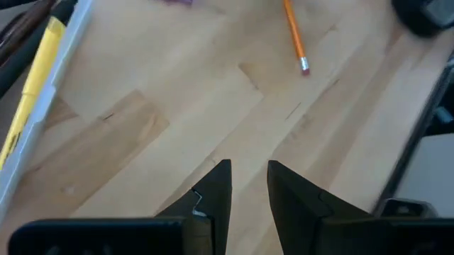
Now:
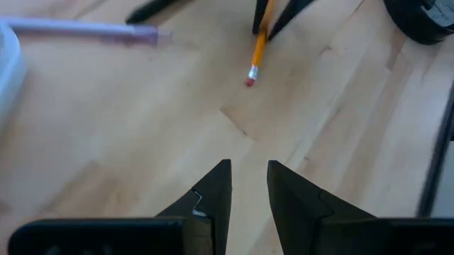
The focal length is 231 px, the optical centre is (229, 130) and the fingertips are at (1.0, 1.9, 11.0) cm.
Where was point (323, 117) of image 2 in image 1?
[321, 86]
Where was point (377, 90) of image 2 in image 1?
[371, 71]
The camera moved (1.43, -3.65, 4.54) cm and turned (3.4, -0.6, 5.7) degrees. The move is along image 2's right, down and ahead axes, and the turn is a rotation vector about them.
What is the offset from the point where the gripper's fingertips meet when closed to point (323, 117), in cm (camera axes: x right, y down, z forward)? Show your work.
In image 1: (321, 86)
Lens distortion: small
Corrected for the turn = (321, 86) rotated by (-3.4, 0.6, -5.7) degrees = (319, 91)
Disparity in y = 91 - 117 = -26 px
Pixels from centre = 91 - 130 = -39 px
Depth = (focal length * move down - pixels from centre * move ahead) / disparity = (231 * (-3.65) - (-39) * 4.54) / (-26) = (-843.15 - (-177.06)) / (-26) = -666.09 / (-26) = 25.6 cm
Right of the camera = (x - centre x) * depth / focal length = (323 - 229) * 25.6 / 231 = 10.4 cm
Down from the camera = (y - centre y) * depth / focal length = (117 - 130) * 25.6 / 231 = -1.4 cm
Offset = (right, down, depth) - fingertips = (10.4, -1.4, 25.6) - (1.0, 1.9, 11.0) = (9.4, -3.3, 14.6) cm
If I closed now, would that point be between the fingertips? no
